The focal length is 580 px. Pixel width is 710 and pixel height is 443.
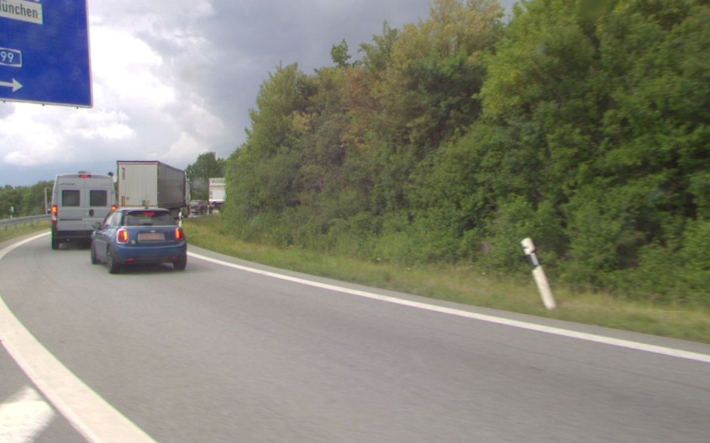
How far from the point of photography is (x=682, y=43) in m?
11.2

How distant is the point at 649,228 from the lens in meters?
11.7

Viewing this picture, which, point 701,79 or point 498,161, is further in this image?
point 498,161

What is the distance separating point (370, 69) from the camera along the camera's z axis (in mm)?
19809

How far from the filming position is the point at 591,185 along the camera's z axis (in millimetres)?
12227

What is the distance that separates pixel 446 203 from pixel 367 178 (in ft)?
15.2

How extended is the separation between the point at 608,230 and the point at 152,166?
103 feet

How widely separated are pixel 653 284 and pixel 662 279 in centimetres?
23

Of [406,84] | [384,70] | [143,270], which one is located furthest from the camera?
[384,70]

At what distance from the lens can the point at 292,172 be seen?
2584 centimetres

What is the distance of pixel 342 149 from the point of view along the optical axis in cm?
2512

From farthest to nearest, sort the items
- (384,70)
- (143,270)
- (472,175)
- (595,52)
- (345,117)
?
(345,117) > (384,70) > (472,175) > (143,270) > (595,52)

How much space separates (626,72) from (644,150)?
161cm

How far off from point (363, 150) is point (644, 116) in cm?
1048

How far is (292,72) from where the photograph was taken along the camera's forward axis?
31.8 m

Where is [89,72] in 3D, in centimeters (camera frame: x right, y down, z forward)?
(-1160, -629, 2482)

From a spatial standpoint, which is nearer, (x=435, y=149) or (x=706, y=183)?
(x=706, y=183)

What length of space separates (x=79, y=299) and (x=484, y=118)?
36.6 feet

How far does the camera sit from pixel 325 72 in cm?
3237

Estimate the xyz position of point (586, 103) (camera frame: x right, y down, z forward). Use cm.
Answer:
(466, -229, 1178)

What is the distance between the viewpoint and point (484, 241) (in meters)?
14.8

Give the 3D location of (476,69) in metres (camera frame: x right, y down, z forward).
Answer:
(3.86, -4.66, 18.39)

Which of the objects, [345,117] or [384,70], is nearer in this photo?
[384,70]
